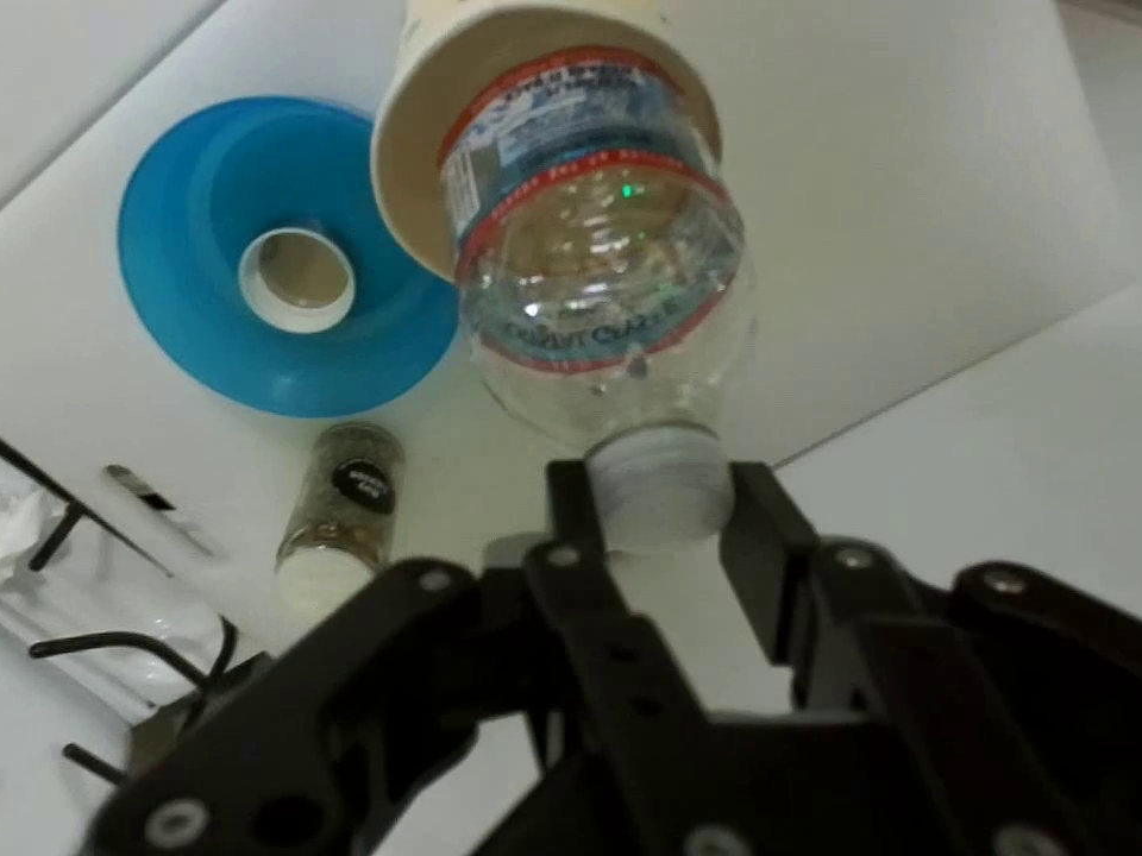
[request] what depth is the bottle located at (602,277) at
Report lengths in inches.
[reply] 6.4 inches
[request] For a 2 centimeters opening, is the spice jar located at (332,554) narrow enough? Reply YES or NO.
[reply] NO
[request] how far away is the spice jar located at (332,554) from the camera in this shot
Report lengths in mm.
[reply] 324 millimeters
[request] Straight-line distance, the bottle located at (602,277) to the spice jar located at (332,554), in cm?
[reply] 19.5 centimeters
